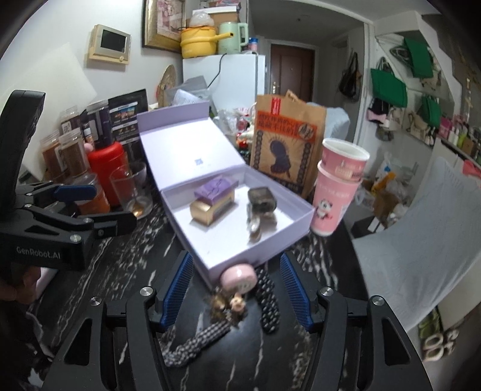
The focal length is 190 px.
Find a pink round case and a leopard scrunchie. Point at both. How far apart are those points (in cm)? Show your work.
Pink round case: at (239, 278), depth ≈ 22.3 cm
Leopard scrunchie: at (227, 305), depth ≈ 22.0 cm
Difference in the image plane ≈ 4.3 cm
Depth difference = 22.3 - 22.0 = 0.3 cm
Straight-line distance = sqrt(difference in the image plane^2 + depth difference^2) = sqrt(4.3^2 + 0.3^2) = 4.3 cm
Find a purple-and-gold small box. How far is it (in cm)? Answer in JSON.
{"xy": [212, 200], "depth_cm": 34.5}
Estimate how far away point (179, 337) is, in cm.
19.2
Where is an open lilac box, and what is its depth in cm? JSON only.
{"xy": [210, 259], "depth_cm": 30.0}
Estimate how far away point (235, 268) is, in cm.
23.4
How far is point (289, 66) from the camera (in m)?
2.836
